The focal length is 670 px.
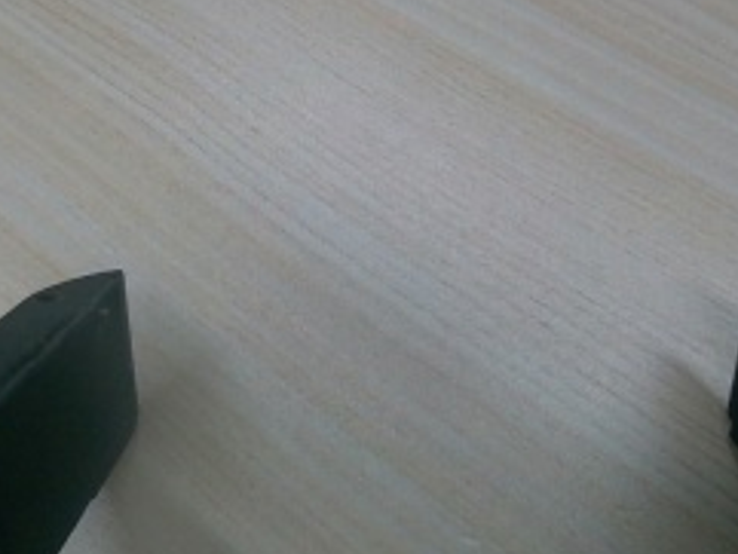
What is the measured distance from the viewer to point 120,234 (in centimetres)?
11.5

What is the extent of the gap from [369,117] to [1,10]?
0.273 feet

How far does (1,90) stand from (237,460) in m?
0.09

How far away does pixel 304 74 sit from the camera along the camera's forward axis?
131mm

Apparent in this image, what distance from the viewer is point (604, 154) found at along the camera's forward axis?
12.3cm

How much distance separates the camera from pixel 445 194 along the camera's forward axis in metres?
0.12

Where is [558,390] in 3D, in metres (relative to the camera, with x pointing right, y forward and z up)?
(0.029, 0.103, -0.017)

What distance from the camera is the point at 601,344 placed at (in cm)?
10.7

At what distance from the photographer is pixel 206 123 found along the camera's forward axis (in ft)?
0.41

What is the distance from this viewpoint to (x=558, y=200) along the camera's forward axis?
0.12 metres

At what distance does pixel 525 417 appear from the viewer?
0.10m

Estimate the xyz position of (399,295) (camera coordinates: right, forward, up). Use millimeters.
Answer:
(5, 110, -3)

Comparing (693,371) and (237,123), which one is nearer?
(693,371)

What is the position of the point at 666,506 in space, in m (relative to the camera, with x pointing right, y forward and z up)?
(0.043, 0.096, -0.033)

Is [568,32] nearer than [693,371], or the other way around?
[693,371]

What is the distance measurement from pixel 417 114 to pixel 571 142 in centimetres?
2.9

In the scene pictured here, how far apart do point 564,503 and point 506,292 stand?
0.110 feet

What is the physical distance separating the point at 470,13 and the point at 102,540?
0.387 ft

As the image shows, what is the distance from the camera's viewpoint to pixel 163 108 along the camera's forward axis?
0.13m
